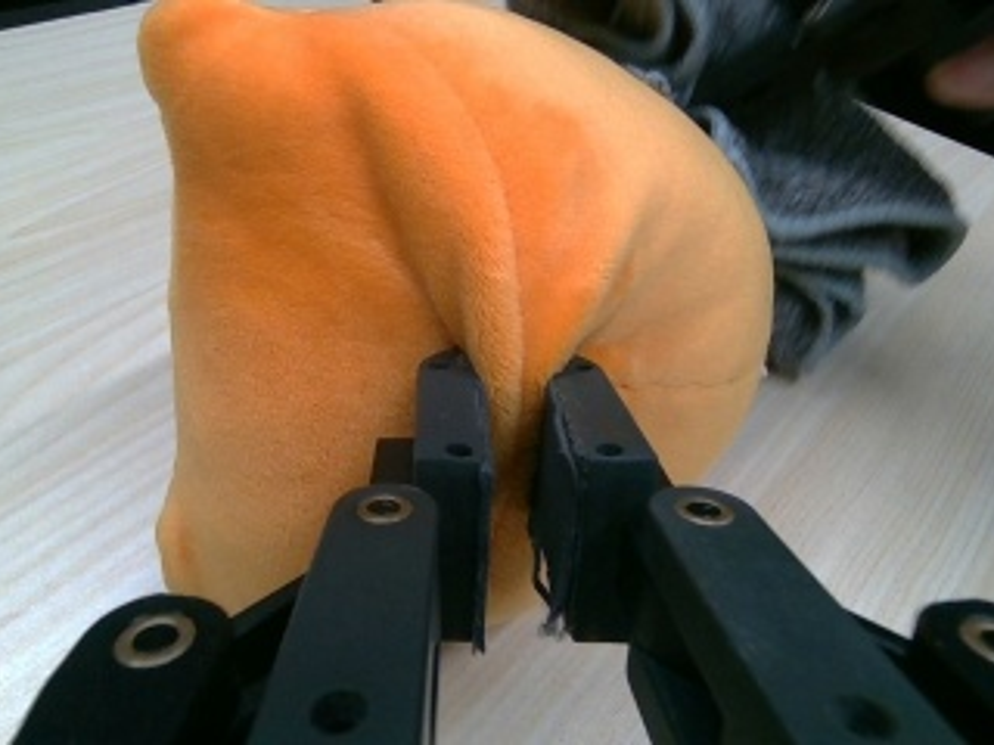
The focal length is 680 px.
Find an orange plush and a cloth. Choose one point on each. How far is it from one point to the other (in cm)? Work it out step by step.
Orange plush: pixel (448, 190), depth ~ 9.4 cm
Cloth: pixel (855, 209), depth ~ 18.8 cm
Gap in the image plane ~ 11.6 cm
Depth gap = 18.8 - 9.4 = 9.4 cm
Straight-line distance = sqrt(gap in the image plane**2 + depth gap**2) = sqrt(11.6**2 + 9.4**2) = 14.9 cm
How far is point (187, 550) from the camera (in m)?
0.137
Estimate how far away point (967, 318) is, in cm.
26.8
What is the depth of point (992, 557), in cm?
19.2
